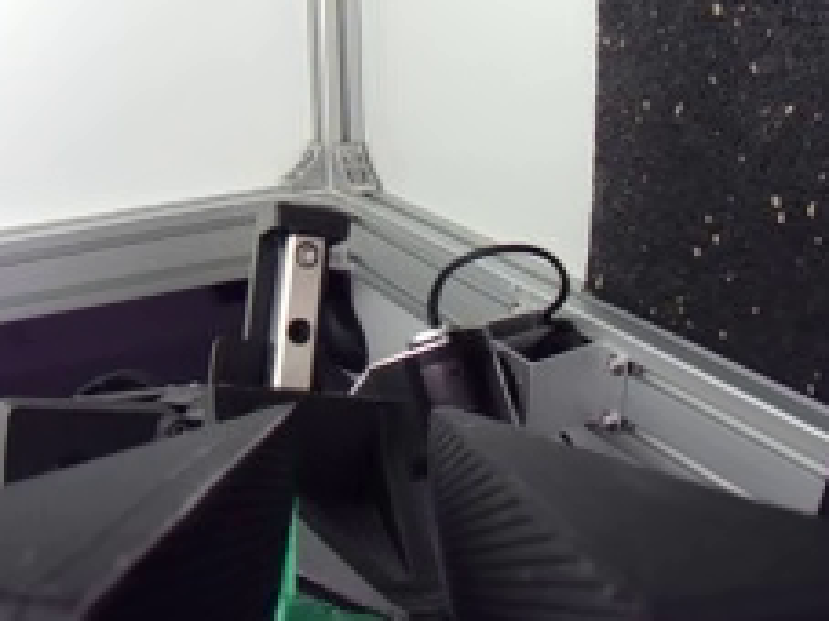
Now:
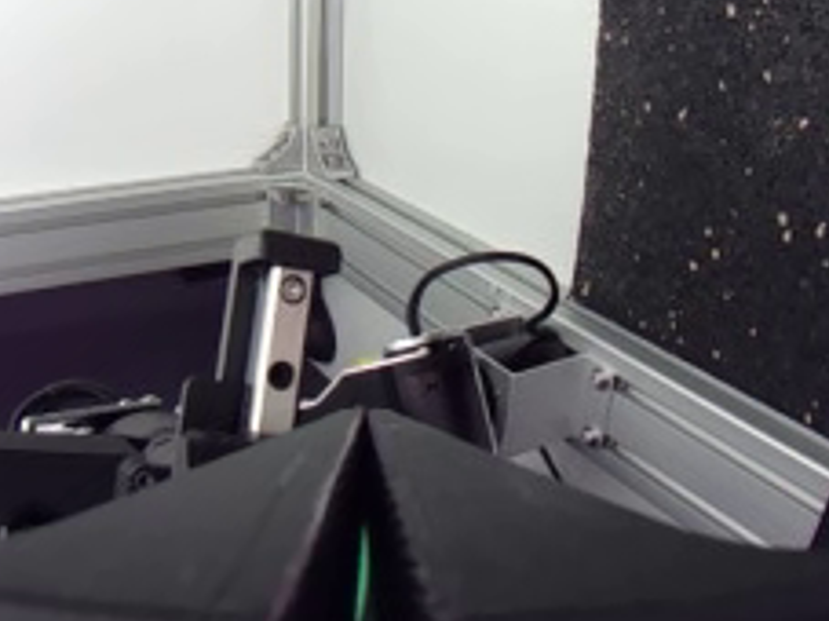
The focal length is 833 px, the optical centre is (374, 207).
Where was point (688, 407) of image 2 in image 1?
[698, 385]
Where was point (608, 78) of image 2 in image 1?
[608, 80]
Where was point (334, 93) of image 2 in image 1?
[354, 110]
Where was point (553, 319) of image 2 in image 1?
[566, 310]
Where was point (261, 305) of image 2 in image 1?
[280, 269]
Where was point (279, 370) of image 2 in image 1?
[297, 328]
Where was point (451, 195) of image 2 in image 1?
[469, 201]
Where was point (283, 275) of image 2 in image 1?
[298, 242]
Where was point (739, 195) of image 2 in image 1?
[735, 182]
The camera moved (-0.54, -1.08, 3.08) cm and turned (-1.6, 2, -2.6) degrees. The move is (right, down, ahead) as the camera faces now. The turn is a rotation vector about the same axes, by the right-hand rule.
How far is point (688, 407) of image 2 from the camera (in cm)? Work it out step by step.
Same point in image 1: (698, 385)
Lens distortion: too large to triangulate
Depth ~ 40.7 cm
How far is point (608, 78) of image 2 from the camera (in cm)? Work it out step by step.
Same point in image 1: (608, 80)
Lens distortion: small
Without the rotation = (608, 80) rotated by (1.6, -2, 2.6) degrees = (584, 67)
Disparity in x = 584 - 608 = -24 px
Pixels from centre = 584 - 374 = 210 px
Depth = (focal length * move right - pixels from centre * move ahead) / disparity = (833 * (-0.54) - 210 * 3.08) / (-24) = (-449.82 - 646.8) / (-24) = -1096.62 / (-24) = 45.7 cm
